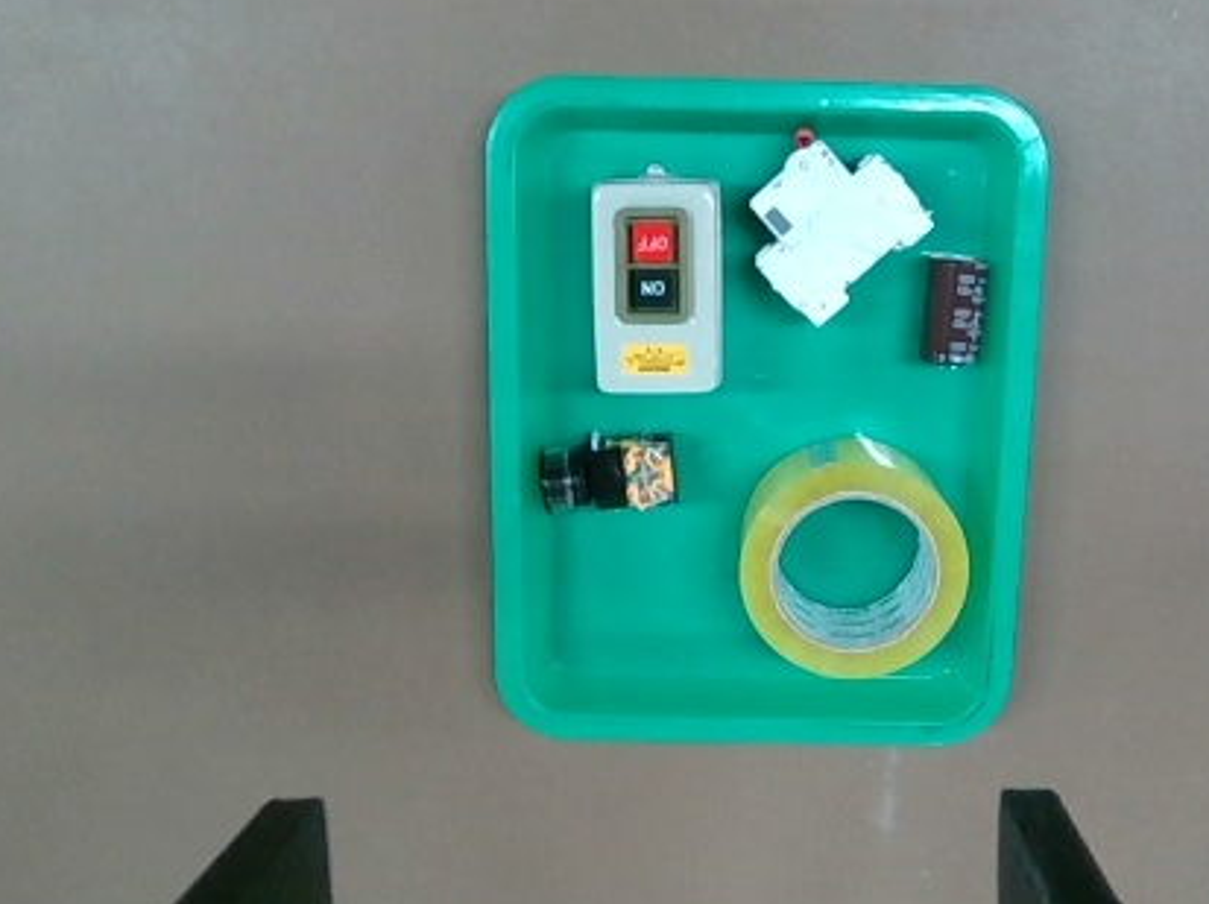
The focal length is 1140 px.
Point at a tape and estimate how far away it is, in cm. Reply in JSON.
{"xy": [832, 639], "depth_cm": 56.3}
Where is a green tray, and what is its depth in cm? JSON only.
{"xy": [624, 630], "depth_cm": 60.4}
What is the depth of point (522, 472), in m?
0.56
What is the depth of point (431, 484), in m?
0.59
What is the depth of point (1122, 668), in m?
0.61
